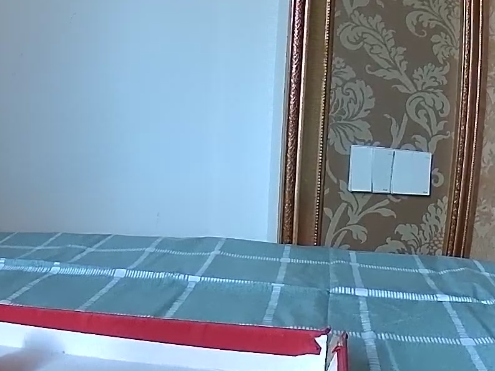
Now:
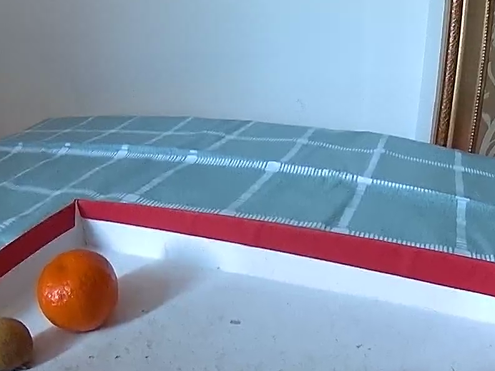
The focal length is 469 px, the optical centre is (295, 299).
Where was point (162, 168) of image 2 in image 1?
[31, 278]
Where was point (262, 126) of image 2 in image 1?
[119, 239]
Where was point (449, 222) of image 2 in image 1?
[261, 305]
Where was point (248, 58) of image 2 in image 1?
[113, 175]
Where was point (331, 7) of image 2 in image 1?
[184, 123]
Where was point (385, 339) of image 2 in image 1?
out of view
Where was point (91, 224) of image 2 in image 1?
out of view
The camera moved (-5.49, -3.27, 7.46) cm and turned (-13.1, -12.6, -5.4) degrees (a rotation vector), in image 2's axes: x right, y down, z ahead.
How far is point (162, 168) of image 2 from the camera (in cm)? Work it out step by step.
Same point in image 1: (31, 278)
Lens distortion: too large to triangulate
Depth by eye ~ 44.1 cm
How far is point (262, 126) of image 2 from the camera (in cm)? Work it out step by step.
Same point in image 1: (119, 239)
Lens distortion: too large to triangulate
Depth by eye ~ 57.0 cm
